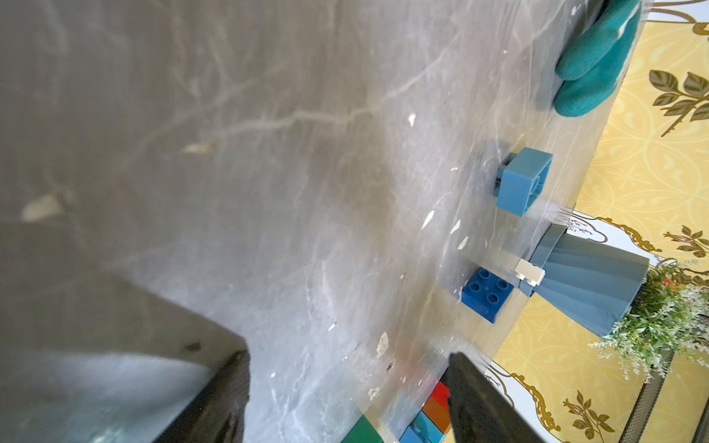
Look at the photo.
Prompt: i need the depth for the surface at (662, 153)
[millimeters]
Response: ~509 mm

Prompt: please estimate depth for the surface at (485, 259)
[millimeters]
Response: ~278 mm

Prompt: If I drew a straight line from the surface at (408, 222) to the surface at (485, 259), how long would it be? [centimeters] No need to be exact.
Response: ~17 cm

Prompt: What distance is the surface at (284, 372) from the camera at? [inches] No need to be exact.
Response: ~5 in

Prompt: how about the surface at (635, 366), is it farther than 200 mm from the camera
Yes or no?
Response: Yes

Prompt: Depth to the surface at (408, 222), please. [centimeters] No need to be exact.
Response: ~14 cm

